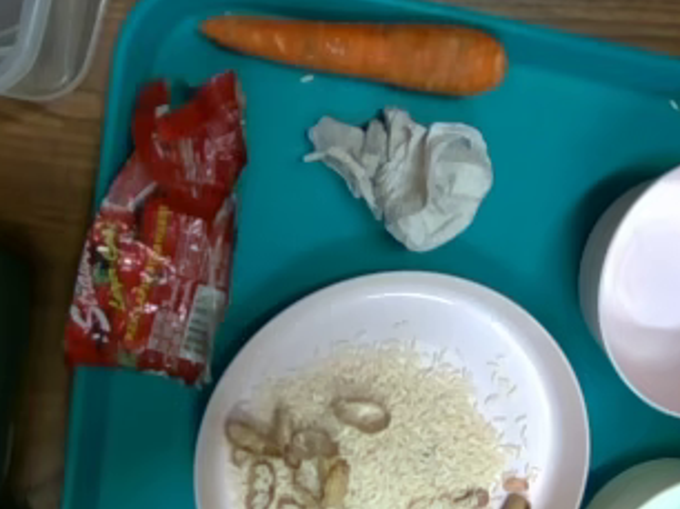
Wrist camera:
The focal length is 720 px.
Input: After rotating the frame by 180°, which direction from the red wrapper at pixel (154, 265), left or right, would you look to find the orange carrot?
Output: Left.
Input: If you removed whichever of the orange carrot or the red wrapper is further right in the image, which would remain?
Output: The red wrapper.
